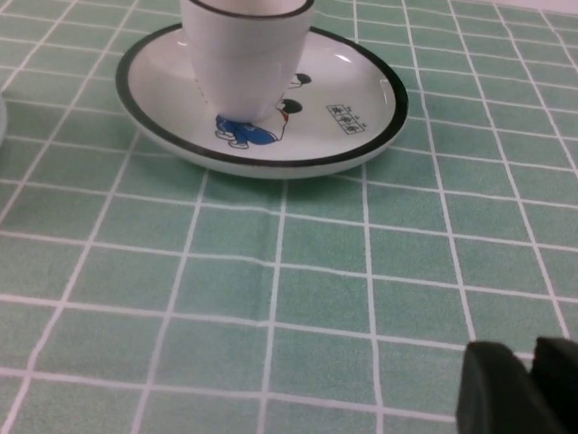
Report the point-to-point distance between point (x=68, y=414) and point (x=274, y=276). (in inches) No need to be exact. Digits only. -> 4
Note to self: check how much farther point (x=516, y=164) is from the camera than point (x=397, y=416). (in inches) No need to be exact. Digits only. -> 6
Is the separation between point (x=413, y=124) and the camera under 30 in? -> yes
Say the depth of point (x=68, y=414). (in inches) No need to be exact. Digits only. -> 9
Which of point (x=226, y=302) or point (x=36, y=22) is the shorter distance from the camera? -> point (x=226, y=302)
